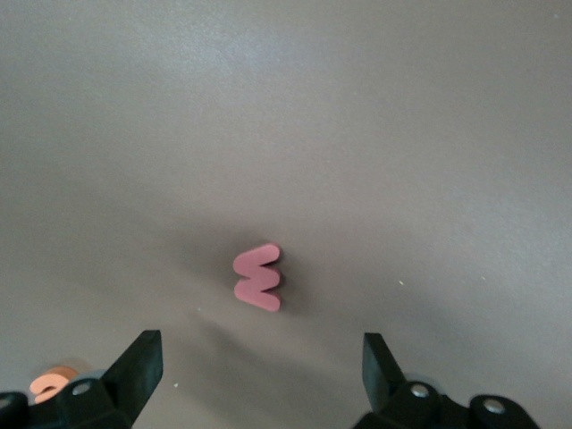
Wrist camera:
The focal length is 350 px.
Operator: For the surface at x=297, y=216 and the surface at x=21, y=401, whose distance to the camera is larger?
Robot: The surface at x=297, y=216, I'd say.
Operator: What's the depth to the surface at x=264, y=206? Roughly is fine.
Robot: I'd say 18 centimeters.
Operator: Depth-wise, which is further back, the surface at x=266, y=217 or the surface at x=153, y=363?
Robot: The surface at x=266, y=217, by depth.
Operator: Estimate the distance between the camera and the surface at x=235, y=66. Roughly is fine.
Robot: Its depth is about 17 centimeters.
